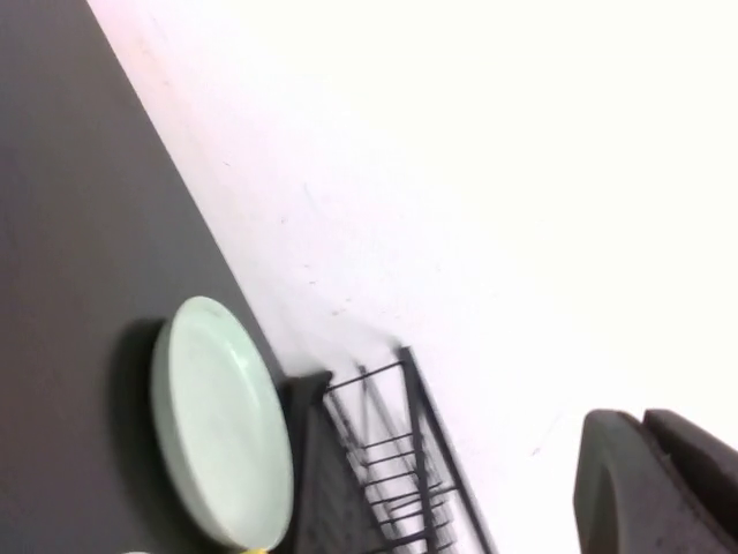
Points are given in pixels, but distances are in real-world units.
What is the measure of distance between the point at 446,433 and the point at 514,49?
0.424m

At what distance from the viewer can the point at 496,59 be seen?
62.3 cm

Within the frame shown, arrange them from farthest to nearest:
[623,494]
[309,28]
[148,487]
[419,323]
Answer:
[419,323]
[309,28]
[148,487]
[623,494]

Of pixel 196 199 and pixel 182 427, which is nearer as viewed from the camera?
pixel 182 427

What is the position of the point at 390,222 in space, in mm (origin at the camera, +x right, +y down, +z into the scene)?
(25, -64, 685)

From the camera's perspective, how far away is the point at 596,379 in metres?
0.779

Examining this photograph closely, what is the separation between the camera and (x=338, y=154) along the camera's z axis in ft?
2.144

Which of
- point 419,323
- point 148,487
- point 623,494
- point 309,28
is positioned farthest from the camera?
point 419,323

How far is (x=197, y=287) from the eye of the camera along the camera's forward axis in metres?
0.592

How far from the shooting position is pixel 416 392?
73.4 centimetres

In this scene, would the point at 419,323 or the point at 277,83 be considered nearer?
the point at 277,83

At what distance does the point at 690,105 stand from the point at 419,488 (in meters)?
0.426

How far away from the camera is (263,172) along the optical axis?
0.658 meters

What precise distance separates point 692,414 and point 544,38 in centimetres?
46.7

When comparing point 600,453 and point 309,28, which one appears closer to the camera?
point 600,453

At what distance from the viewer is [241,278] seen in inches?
27.75

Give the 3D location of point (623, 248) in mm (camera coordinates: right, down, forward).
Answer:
(261, -38, 709)

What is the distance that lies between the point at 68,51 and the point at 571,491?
0.716 m

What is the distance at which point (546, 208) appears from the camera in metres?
0.686

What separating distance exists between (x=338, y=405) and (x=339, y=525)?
0.138 m

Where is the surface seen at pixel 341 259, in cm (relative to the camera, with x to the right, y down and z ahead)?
(-2.3, -2.8, 70.1)

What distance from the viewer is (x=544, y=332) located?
749 millimetres

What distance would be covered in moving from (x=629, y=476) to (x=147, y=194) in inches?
20.48
